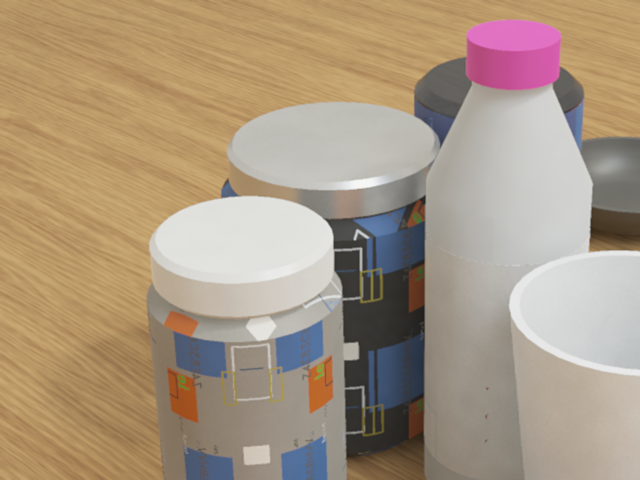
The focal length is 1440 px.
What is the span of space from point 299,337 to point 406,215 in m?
0.102

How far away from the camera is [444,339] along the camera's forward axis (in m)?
0.495

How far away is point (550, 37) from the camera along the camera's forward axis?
1.509 ft

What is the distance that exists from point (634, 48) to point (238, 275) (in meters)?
0.595

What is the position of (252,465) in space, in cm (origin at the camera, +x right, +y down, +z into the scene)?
(-2.0, 6.8, 43.7)

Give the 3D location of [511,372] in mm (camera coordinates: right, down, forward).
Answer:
(65, 45, 488)

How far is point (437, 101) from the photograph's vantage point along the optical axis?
1.799 ft

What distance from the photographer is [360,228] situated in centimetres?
50.3

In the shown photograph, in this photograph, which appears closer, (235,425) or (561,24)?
(235,425)

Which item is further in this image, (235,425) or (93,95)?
(93,95)

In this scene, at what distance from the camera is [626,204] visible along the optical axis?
729mm

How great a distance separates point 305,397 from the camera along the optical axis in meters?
0.433

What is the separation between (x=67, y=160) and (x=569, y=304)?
1.347ft

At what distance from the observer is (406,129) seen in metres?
0.536

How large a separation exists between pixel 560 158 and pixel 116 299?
268 millimetres

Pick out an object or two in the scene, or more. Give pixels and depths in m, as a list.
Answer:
- jar (247, 343): 0.418 m

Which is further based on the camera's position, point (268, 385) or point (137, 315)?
point (137, 315)

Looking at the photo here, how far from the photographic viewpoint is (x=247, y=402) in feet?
1.400
